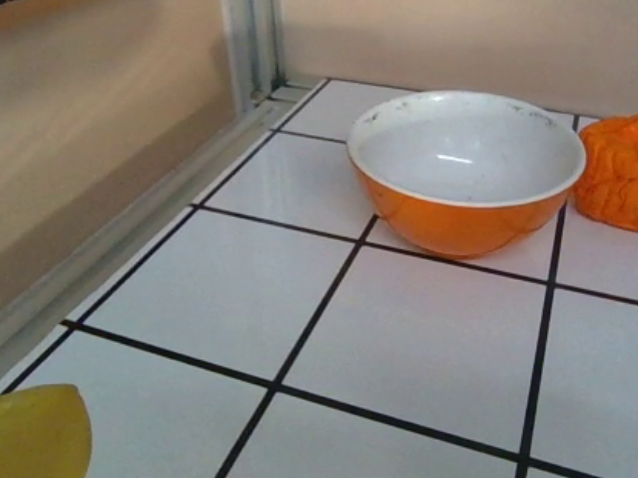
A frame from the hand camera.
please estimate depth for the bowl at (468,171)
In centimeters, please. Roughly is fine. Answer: 33 centimeters
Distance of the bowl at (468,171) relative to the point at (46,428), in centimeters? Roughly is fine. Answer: 27 centimeters
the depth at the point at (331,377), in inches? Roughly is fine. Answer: 10 inches
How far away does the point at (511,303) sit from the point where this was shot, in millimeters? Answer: 281 millimeters
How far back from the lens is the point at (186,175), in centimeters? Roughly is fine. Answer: 39 centimeters
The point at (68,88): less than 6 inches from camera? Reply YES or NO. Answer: NO
